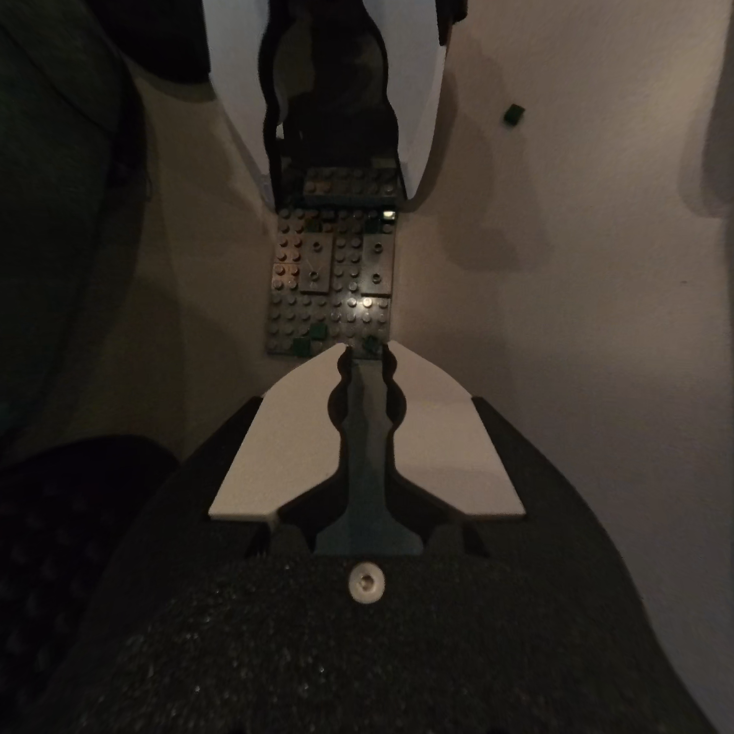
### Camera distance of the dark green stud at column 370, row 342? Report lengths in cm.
Somewhere near 16 cm.

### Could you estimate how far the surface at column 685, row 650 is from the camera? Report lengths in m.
Looks like 0.13 m.

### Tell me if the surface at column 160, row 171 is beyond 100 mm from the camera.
Yes.

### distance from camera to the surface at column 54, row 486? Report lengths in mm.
Approximately 142 mm.

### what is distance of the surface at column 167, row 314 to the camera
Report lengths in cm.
Estimated at 17 cm.

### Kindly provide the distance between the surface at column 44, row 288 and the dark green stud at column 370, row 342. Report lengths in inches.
Around 6 in, point to point.

